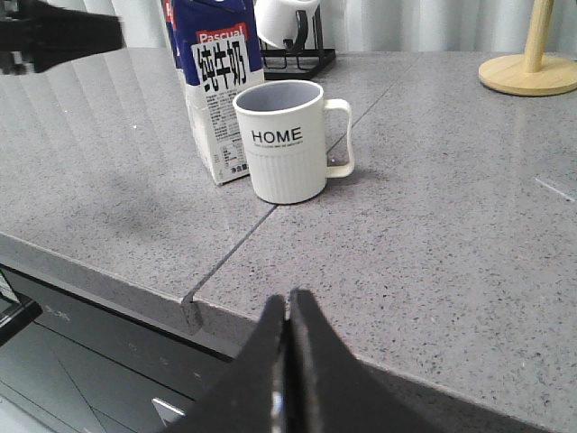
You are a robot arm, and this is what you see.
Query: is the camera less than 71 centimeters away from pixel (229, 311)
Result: Yes.
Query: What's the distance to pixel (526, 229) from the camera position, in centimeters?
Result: Approximately 35.1 centimeters.
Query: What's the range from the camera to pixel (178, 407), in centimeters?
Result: Approximately 54.5 centimeters.
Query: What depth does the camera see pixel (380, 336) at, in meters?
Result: Approximately 0.286 meters.
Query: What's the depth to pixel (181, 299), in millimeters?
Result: Approximately 341 millimeters.
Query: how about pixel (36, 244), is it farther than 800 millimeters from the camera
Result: No.
